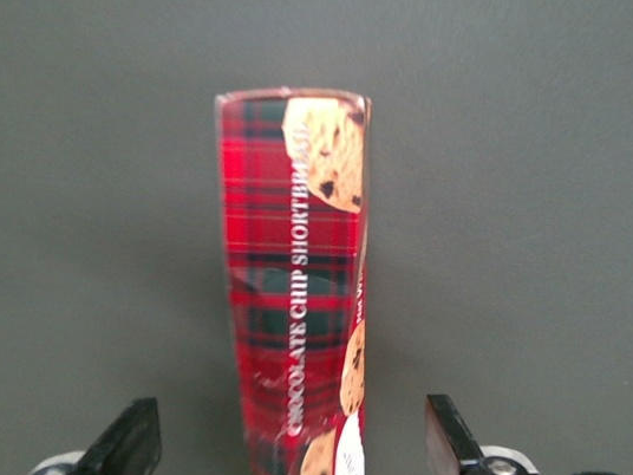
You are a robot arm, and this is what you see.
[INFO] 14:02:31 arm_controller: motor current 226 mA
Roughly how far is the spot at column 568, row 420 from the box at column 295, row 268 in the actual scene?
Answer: 19.6 cm
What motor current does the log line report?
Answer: 226 mA
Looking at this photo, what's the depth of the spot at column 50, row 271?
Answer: 24.8 cm
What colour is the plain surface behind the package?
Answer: The surface is grey.
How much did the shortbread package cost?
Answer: Can't tell from the photo.
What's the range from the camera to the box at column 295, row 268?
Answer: 15.3 cm
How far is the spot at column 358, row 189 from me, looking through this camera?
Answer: 15.9 cm
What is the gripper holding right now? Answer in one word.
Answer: Nothing
